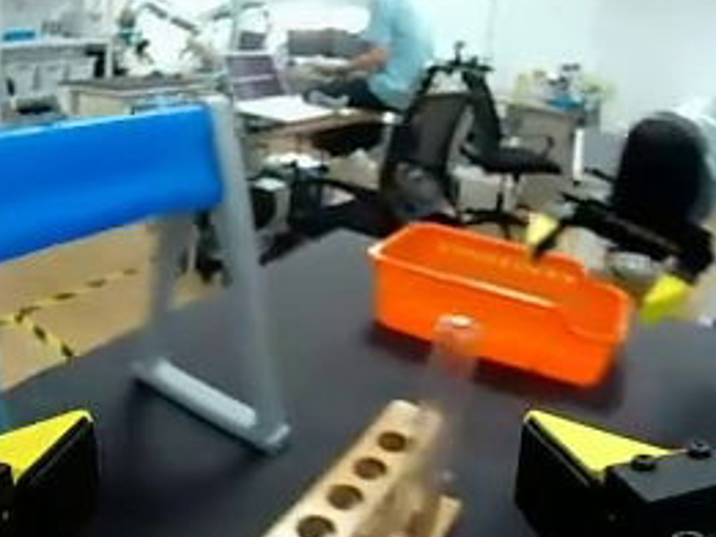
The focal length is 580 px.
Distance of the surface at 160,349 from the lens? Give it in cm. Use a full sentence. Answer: Along the camera's viewing axis, the surface at 160,349 is 51.7 cm out.
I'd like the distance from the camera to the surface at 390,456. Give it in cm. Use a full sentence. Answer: The surface at 390,456 is at a depth of 34.6 cm.
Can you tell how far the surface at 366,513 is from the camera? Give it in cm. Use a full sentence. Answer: The surface at 366,513 is at a depth of 30.0 cm.
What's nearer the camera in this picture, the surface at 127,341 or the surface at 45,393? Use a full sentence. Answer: For the surface at 127,341 versus the surface at 45,393, closer to the camera is the surface at 45,393.
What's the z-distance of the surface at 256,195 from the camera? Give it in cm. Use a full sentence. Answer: The surface at 256,195 appears at a camera distance of 143.0 cm.
